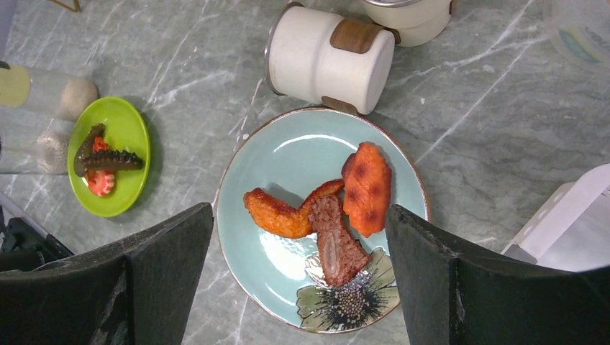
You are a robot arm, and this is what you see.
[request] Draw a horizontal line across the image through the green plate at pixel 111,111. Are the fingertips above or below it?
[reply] below
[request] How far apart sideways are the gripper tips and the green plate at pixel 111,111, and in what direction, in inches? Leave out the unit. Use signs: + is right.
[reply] -9.9
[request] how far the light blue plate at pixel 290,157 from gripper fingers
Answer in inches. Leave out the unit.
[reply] 6.0
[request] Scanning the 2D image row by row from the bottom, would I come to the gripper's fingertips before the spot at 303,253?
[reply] no
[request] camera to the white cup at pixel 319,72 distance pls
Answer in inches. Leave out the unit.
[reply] 9.1
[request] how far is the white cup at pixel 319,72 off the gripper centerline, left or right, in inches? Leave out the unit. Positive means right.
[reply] 0.5
